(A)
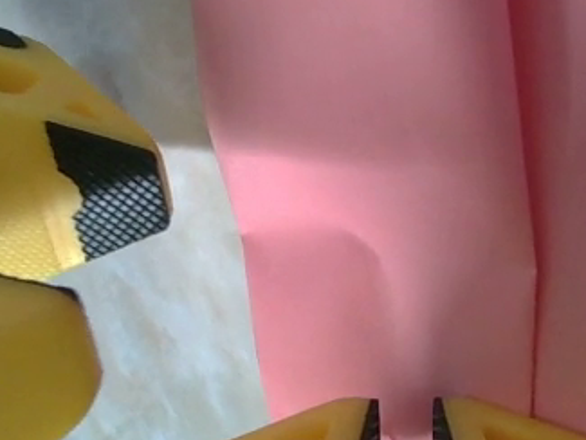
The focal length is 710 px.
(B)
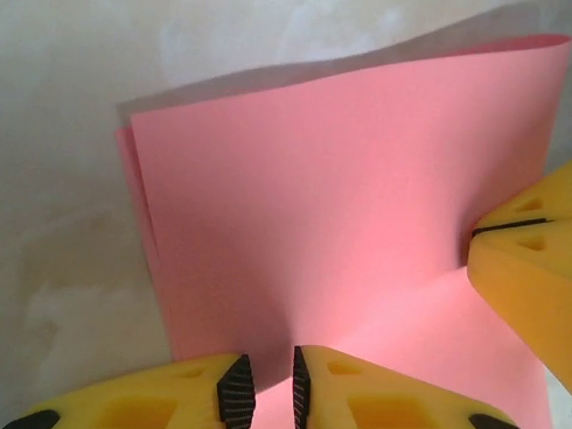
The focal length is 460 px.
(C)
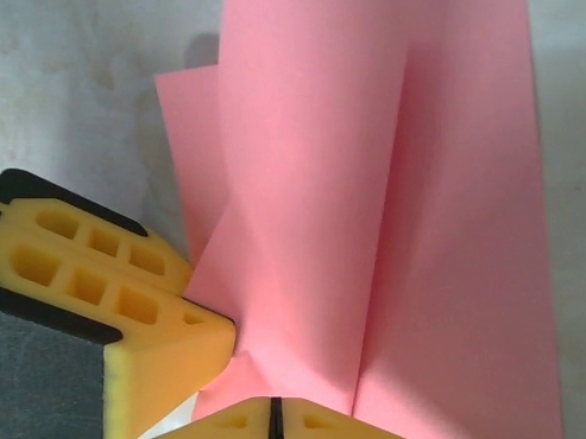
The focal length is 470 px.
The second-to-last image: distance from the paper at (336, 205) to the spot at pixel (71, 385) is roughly 2.0in
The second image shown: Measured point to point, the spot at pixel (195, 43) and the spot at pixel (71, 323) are 1.7in apart.
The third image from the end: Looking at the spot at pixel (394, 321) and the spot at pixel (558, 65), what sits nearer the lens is the spot at pixel (558, 65).
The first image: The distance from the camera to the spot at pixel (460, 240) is 3.1in.
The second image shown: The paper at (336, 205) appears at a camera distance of 3.2in.
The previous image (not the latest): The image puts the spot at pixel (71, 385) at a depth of 2.6in.
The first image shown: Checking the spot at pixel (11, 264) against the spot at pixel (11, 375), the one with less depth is the spot at pixel (11, 375).
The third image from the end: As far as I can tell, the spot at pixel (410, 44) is 2.9in from the camera.
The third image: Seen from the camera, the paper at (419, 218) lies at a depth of 3.6in.
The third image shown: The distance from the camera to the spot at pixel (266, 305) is 4.6in.
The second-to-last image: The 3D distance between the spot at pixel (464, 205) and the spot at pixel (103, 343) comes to 3.0in.
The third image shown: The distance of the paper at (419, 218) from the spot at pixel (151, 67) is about 3.6in.
